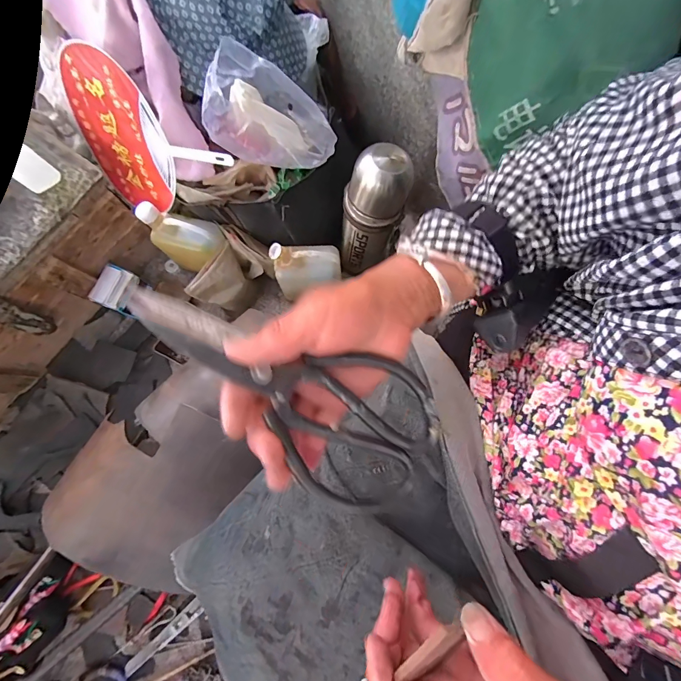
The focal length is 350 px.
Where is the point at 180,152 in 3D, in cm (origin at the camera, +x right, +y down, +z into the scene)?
(-21.7, -25.5, 47.6)

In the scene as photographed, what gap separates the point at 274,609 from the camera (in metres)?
0.266

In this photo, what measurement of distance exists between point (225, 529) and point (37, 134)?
59.0cm

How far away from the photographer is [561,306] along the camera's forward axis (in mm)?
276

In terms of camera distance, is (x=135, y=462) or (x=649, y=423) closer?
(x=649, y=423)

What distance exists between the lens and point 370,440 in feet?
0.723

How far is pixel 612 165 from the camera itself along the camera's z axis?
0.603ft

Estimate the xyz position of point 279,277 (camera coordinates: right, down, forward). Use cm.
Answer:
(-10.4, -10.7, 59.2)

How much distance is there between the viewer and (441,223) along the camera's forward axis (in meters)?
0.230

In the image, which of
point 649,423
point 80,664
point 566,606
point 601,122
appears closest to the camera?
point 649,423

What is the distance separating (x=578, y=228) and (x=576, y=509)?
17.2cm

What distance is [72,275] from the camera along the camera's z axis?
543 mm

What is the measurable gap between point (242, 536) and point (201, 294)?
1.407 feet

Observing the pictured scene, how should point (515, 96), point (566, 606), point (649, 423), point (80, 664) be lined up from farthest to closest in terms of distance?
point (80, 664) → point (515, 96) → point (566, 606) → point (649, 423)

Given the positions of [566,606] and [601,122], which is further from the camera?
[566,606]

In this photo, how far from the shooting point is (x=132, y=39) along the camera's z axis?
1.511ft

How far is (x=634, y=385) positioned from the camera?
0.599 feet

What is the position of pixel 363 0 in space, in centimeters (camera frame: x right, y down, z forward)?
(3.4, -50.8, 52.4)

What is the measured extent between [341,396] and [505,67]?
406mm

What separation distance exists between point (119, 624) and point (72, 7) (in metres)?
0.906

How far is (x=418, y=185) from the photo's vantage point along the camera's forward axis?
705 millimetres

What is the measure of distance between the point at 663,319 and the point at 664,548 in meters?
0.118
